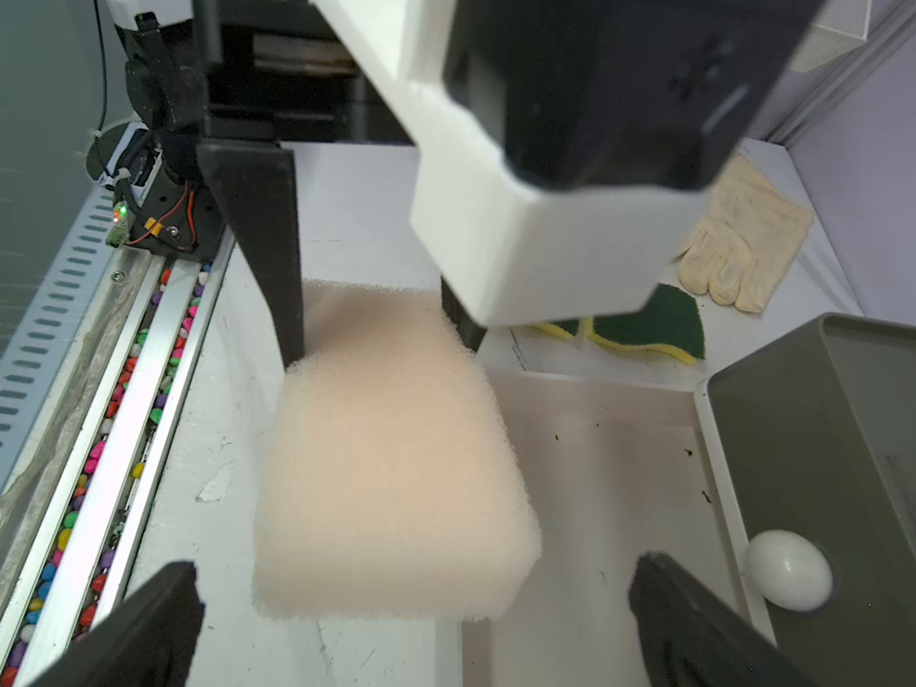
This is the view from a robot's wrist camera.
**Question:** If the picture were gradually cropped from its right side, which of the green sponge at x=664, y=328 or the pale pink sponge at x=396, y=521 would survive longer?
**Answer:** The pale pink sponge

**Question:** After turning the image 90 degrees clockwise, is the pale pink sponge at x=396, y=521 above or below the white glove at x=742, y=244?
**Answer:** Above

**Question:** If you read the image row by row starting at the bottom edge, which of the white glove or the pale pink sponge at x=396, y=521 comes up first?
**Answer:** The pale pink sponge

**Question:** Should someone behind the camera, looking the same way, grab the white glove with their left or right hand to avoid reaching across their body?
**Answer:** Right

